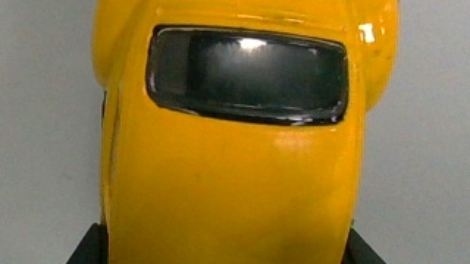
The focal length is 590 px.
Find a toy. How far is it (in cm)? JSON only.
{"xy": [244, 38], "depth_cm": 7.7}
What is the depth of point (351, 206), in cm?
8.0
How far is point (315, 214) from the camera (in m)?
0.08
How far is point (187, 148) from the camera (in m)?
0.08
